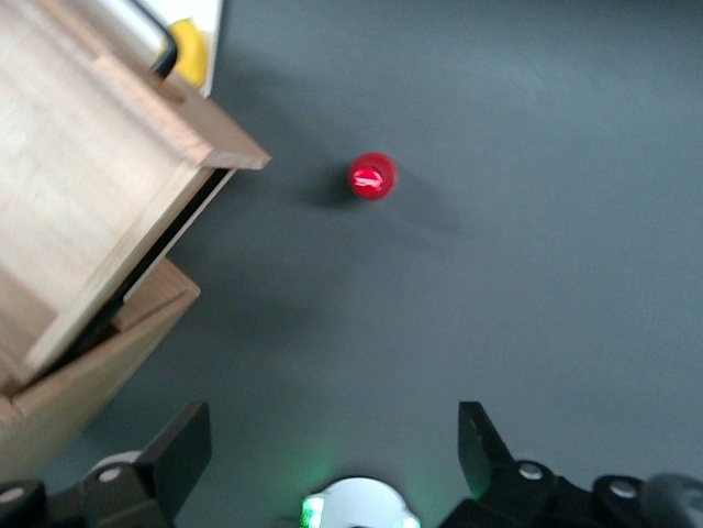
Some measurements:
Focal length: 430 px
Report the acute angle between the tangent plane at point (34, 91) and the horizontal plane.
1 degree
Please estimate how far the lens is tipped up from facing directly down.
16 degrees
